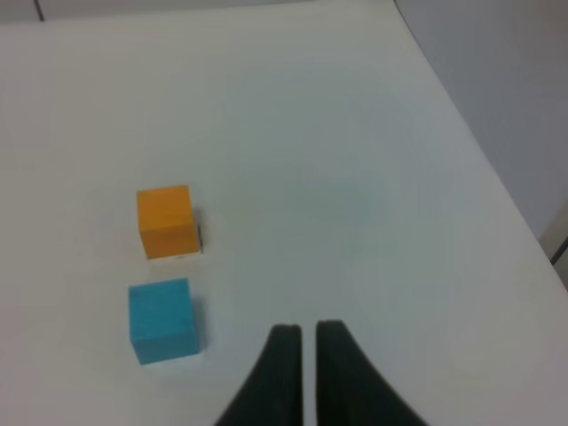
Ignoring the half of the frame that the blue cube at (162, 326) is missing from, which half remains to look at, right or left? Left
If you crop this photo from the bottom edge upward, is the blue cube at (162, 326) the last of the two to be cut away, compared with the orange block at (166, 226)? No
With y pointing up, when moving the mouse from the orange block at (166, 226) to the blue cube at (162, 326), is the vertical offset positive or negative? Negative
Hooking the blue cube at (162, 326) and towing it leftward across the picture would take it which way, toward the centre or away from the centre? Away from the centre
